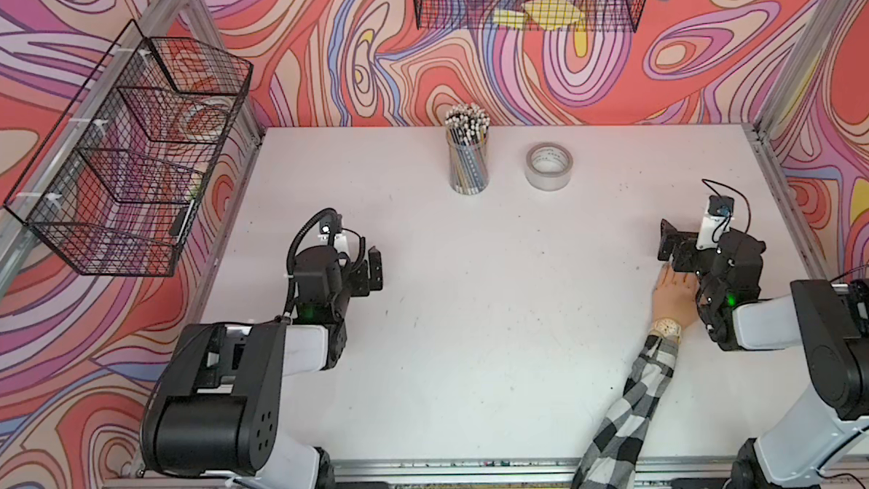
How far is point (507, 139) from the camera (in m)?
1.257
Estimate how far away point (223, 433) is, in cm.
44.3
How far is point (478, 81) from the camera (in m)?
1.182
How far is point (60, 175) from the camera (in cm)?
65.3
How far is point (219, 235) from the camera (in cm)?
110.2
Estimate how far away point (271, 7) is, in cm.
103.4
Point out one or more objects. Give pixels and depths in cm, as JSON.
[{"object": "clear tape roll", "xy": [547, 165], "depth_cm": 115.1}, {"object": "yellow sticky notes", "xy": [548, 12], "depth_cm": 93.2}]
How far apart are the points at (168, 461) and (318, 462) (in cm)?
25.4
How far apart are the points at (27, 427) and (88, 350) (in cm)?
12.0
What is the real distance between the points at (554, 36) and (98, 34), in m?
0.781
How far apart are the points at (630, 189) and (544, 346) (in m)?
0.399
